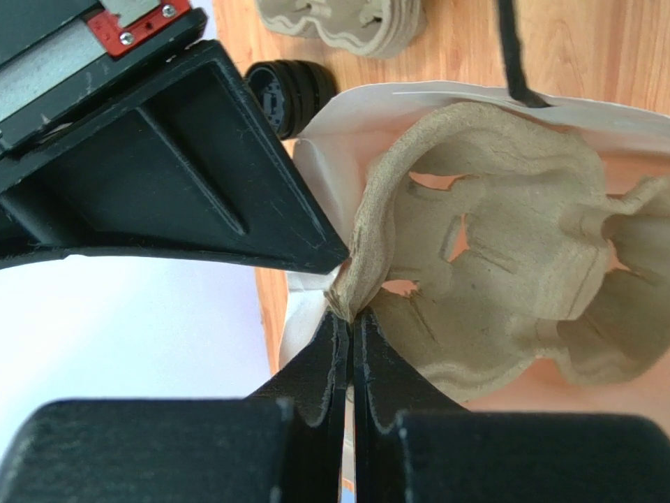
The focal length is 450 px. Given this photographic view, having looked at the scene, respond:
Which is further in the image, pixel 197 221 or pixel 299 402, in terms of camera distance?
pixel 197 221

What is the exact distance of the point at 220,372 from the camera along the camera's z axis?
80.7 cm

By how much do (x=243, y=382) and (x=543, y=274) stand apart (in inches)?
30.26

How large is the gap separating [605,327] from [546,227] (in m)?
0.062

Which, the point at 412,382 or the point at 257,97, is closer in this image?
the point at 412,382

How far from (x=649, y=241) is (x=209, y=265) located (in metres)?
0.684

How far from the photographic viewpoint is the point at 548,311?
0.501ft

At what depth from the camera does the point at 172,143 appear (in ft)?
0.395

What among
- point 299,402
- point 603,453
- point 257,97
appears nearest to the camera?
point 603,453

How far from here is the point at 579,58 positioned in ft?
1.104

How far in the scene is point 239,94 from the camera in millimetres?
117

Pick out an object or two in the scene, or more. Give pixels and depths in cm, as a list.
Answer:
- moulded pulp cup carrier [530, 262]: 15.2 cm

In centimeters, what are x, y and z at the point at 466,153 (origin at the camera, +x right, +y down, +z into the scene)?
(4.0, -3.0, 13.6)

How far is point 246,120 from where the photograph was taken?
127mm

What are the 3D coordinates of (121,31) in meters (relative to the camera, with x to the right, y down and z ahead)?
(-0.043, -0.045, 0.094)

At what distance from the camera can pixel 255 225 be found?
0.141 m

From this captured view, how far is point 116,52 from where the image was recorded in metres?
0.095

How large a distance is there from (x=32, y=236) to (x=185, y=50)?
0.060 meters
